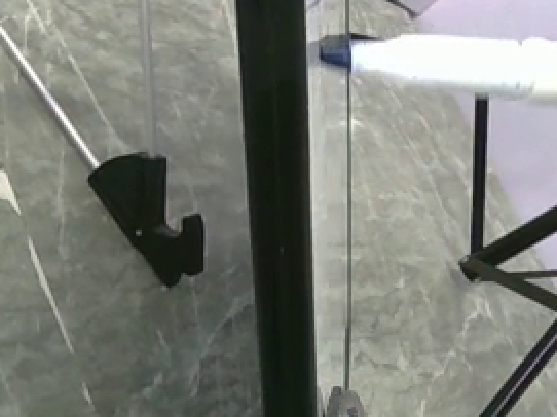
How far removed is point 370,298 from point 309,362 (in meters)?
0.480

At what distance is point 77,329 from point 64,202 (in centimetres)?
7.1

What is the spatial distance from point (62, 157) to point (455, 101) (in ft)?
1.868

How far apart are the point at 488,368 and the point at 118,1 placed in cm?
37.8

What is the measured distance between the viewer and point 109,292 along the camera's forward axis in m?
0.396

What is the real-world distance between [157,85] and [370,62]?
1.349ft

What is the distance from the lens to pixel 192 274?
16.63 inches

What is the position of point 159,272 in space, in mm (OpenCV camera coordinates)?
(-61, 34, 422)

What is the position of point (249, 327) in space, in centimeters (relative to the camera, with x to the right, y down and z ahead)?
(-1.6, 6.7, 45.3)

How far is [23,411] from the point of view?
12.92 inches

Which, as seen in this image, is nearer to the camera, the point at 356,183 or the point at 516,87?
the point at 516,87

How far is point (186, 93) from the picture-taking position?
0.540 meters

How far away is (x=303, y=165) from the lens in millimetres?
77

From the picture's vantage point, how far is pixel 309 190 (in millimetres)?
79

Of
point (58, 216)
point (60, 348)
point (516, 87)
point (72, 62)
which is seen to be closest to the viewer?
point (516, 87)

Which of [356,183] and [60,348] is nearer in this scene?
[60,348]

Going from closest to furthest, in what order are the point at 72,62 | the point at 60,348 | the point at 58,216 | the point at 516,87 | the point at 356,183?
the point at 516,87, the point at 60,348, the point at 58,216, the point at 72,62, the point at 356,183

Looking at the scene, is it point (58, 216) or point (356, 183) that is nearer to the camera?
point (58, 216)

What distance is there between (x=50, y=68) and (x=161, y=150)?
0.244 ft

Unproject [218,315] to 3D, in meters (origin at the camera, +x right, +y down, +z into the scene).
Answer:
(-0.032, 0.059, 0.441)

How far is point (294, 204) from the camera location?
77 mm

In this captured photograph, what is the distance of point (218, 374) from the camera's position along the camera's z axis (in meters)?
0.414

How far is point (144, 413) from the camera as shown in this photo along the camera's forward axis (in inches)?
14.48
